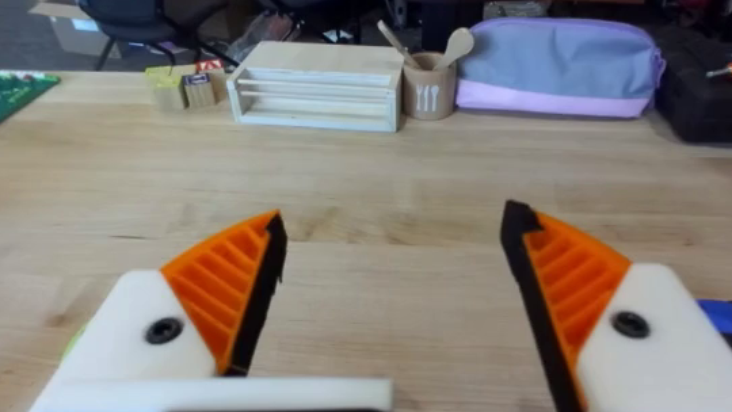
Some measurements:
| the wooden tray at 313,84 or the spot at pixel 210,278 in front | the spot at pixel 210,278 |
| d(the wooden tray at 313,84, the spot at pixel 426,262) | 25.8 cm |
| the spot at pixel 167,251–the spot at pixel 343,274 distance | 14.8 cm |
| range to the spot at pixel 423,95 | 54.4 cm |
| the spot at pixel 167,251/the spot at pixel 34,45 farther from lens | the spot at pixel 34,45 |
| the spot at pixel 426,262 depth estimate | 39.8 cm |
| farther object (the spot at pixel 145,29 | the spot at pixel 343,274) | the spot at pixel 145,29 |
